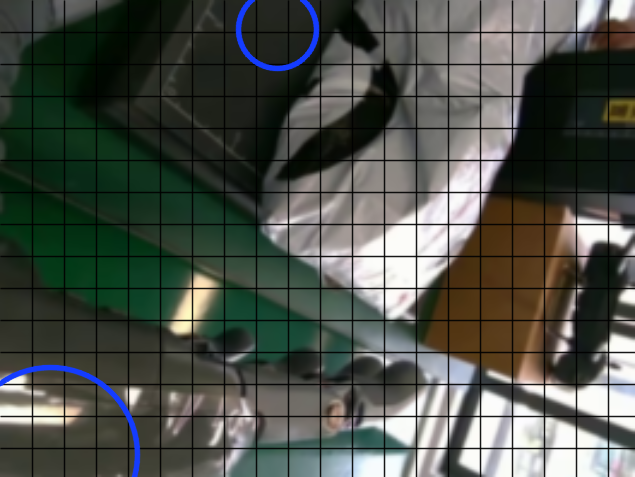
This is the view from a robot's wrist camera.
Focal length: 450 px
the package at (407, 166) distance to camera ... 24 centimeters
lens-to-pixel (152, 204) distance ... 25 centimeters
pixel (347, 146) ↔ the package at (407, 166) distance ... 3 centimeters
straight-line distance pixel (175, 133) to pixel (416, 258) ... 15 centimeters
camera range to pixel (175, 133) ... 21 centimeters
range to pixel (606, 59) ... 42 centimeters
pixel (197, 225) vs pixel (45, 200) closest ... Pixel (45, 200)
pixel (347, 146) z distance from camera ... 25 centimeters
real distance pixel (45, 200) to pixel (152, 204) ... 5 centimeters
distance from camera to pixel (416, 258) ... 27 centimeters
